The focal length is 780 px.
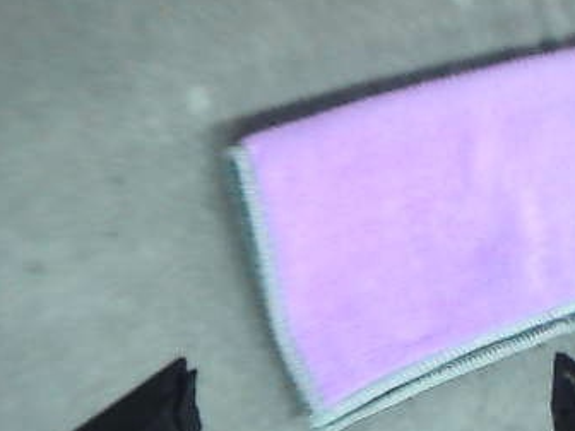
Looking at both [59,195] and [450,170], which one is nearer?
[59,195]

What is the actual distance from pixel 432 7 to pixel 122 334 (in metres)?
0.189

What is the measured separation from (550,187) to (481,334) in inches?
2.94

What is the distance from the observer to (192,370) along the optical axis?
122 mm

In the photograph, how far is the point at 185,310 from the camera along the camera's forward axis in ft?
1.027

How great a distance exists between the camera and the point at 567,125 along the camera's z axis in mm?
342

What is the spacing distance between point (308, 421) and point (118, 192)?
0.400 feet

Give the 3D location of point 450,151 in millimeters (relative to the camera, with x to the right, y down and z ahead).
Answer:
(70, -27, 326)

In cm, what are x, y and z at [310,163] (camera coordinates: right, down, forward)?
(0.9, -2.0, 30.3)

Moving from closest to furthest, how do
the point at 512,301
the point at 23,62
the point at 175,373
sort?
1. the point at 175,373
2. the point at 23,62
3. the point at 512,301

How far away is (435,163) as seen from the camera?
0.324 meters

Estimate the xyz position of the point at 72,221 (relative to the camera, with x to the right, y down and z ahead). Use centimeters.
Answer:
(-7.9, 0.2, 30.1)

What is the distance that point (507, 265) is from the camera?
0.343 meters

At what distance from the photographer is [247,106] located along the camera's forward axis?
316mm

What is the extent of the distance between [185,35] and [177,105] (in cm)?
2.8

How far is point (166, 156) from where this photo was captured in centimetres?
30.9

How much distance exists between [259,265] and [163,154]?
0.188ft

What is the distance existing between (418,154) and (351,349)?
8.6 cm

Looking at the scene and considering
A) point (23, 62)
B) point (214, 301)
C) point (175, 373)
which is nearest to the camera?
point (175, 373)

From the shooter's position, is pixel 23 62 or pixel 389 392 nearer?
pixel 23 62

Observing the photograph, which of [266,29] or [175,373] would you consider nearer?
[175,373]

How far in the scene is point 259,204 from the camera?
0.299 metres

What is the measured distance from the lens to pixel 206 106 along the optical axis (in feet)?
1.025
